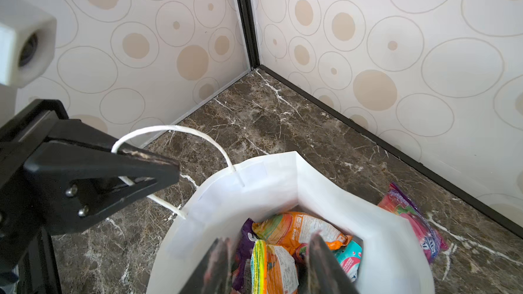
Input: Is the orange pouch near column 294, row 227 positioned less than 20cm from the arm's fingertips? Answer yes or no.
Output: No
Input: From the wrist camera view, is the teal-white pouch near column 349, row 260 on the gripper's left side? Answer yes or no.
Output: No
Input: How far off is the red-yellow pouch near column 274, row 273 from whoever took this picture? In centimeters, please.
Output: 20.8
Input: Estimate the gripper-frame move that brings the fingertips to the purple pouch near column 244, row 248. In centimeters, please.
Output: 3.4 left, 16.9 down, 11.7 forward
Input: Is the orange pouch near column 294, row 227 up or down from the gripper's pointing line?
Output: down
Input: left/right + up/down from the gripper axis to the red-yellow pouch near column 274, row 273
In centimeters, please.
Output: 0.6 right, 12.8 down
